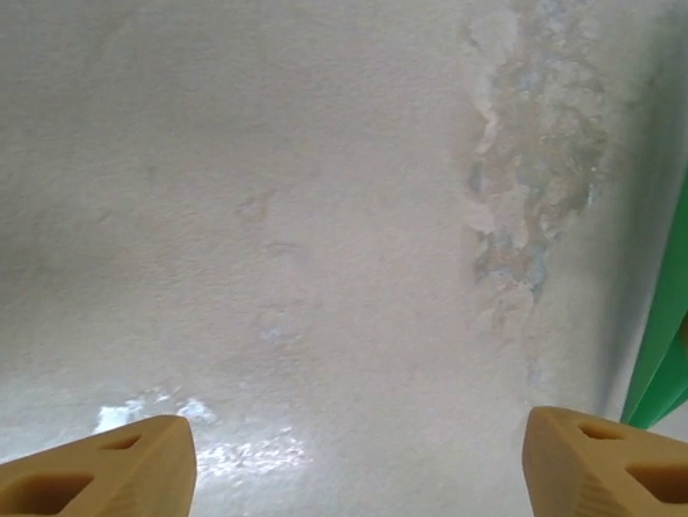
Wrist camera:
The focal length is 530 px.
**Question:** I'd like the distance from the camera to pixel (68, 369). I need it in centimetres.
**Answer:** 12.2

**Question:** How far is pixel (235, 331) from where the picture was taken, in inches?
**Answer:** 5.6

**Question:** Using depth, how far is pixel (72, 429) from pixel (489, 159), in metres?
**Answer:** 0.149

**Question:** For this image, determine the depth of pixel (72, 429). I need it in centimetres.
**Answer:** 12.5

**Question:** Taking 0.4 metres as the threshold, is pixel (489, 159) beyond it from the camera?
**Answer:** no

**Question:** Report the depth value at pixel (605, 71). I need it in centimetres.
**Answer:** 21.3

